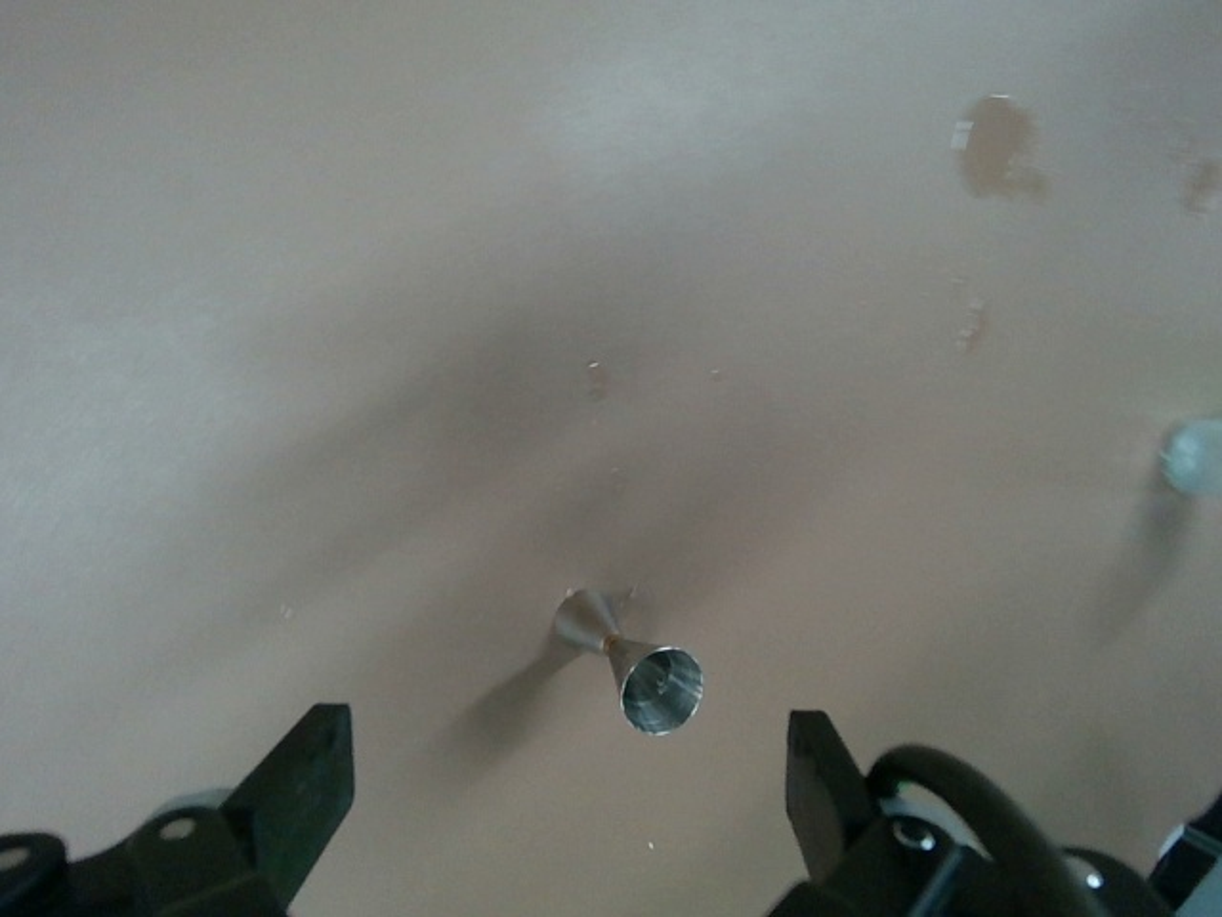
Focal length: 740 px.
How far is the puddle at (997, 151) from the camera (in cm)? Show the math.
Actual size: about 8.1 cm
Edge pixels: (987, 95), (1007, 198)
Size in the image = sqrt((1007 - 987)^2 + (198 - 95)^2) = 105 px
Depth = focal length * actual size / size in the image = 740 * 8.1 / 105 = 57.1 cm
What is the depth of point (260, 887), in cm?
8.6
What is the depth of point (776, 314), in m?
0.52
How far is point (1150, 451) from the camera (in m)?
0.71
